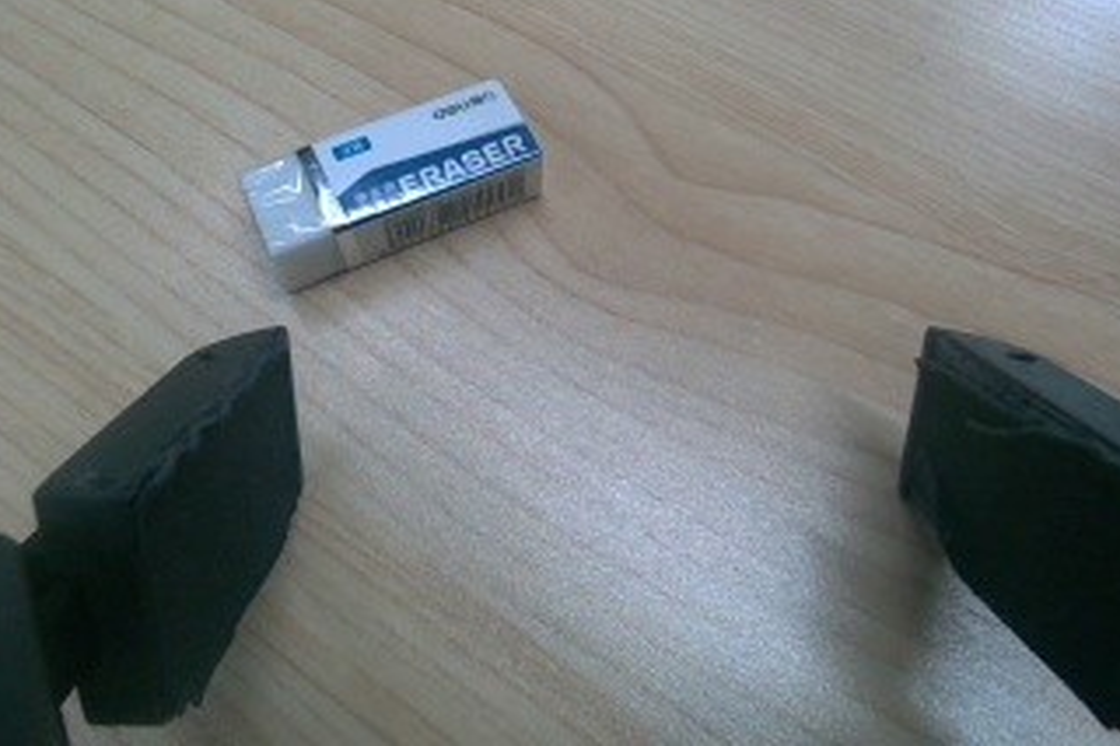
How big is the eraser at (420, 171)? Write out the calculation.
Physical size ≈ 4.3 cm
Edges: (263, 233), (527, 129)
Apparent size = √((527 − 263)² + (233 − 129)²) = 284 px
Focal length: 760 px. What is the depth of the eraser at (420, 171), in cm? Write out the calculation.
Depth = focal length × physical size / apparent size = 760 × 4.3 / 284 = 11.5 cm
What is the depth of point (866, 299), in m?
0.12
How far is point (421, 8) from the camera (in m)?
0.15
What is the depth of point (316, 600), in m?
0.10
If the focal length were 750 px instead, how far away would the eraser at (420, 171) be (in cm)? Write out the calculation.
Depth = focal length × physical size / apparent size = 750 × 4.3 / 284 = 11.4 cm
